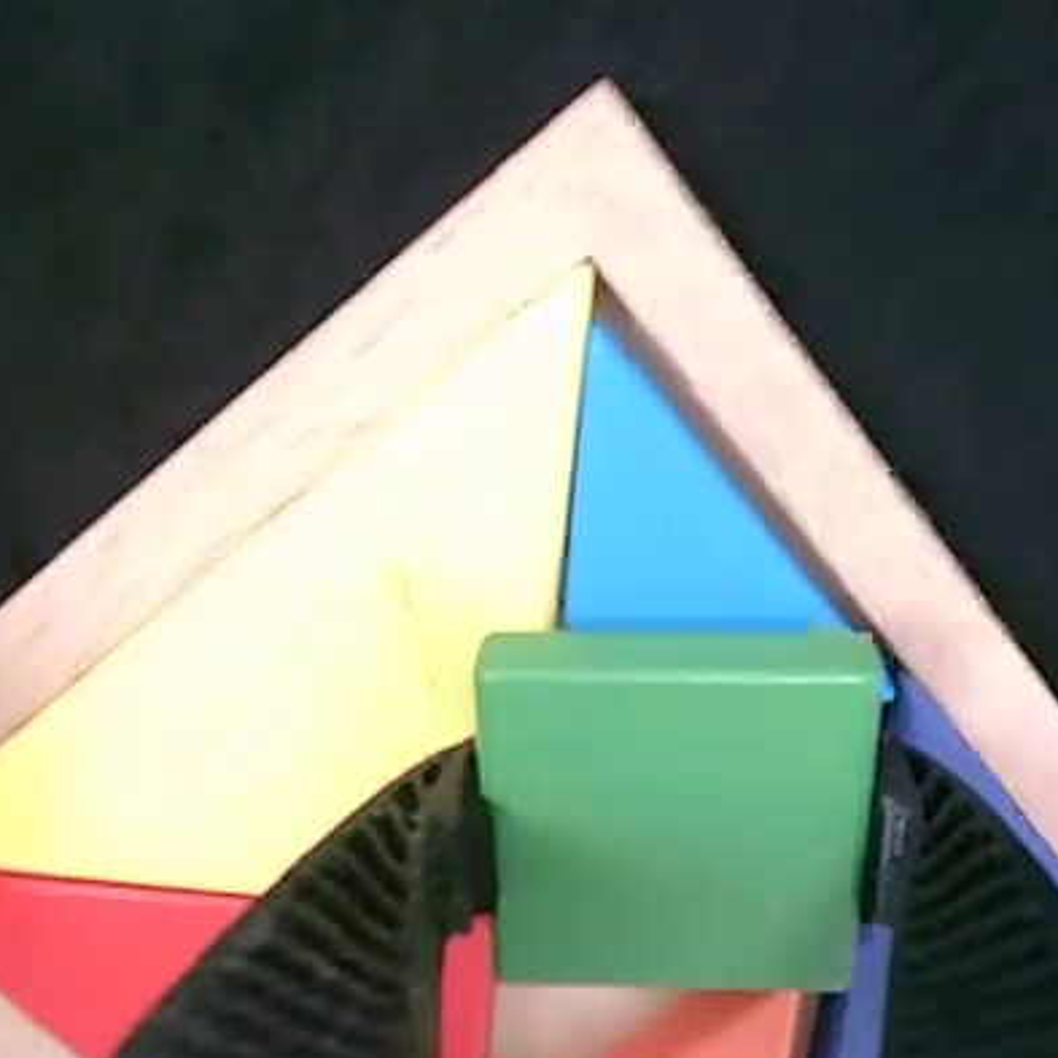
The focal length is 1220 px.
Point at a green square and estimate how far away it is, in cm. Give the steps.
Position in the image: (674, 779)
Endpoints: (494, 810), (868, 810)
Size in the image = 868 - 494 = 374 px
Real size ~ 3.9 cm
Depth = focal length * real size / size in the image = 1220 * 3.9 / 374 = 12.7 cm
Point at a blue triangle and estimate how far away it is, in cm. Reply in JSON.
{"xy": [668, 550], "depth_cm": 13.3}
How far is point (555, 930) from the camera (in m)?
0.133
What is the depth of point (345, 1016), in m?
0.092
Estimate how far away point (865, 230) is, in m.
0.122
